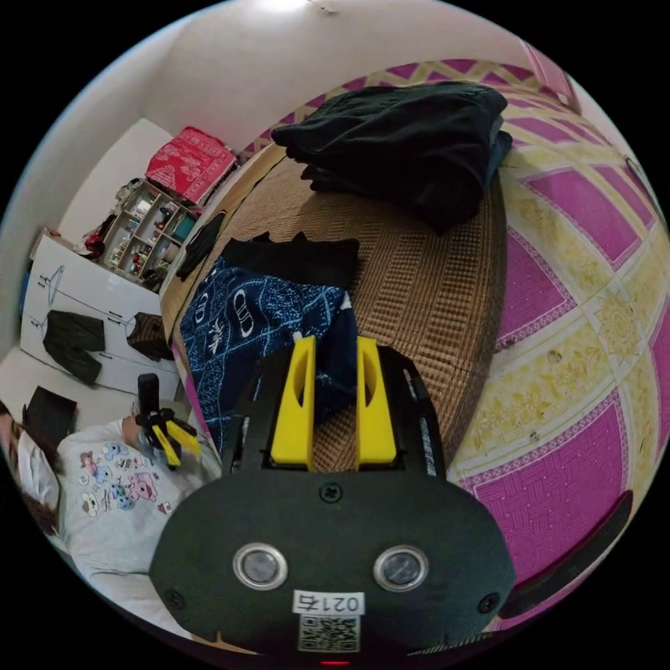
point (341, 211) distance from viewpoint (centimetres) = 27.9
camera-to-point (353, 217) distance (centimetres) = 25.9
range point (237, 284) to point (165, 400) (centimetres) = 250.7
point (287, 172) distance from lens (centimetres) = 52.1
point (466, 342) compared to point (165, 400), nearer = point (466, 342)
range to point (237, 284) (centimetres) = 32.1
